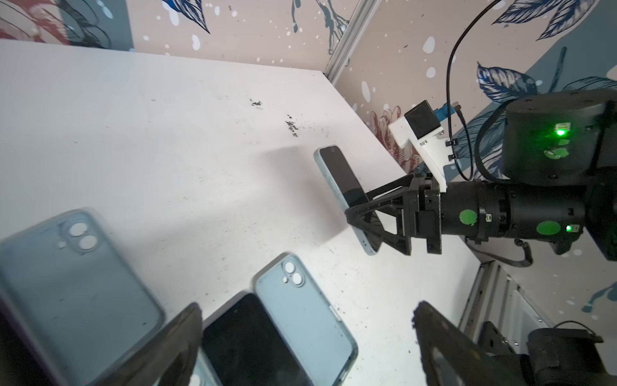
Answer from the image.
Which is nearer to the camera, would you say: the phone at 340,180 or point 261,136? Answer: the phone at 340,180
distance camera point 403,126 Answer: ~9.5 inches
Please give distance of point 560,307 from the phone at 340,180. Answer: ~25.4 inches
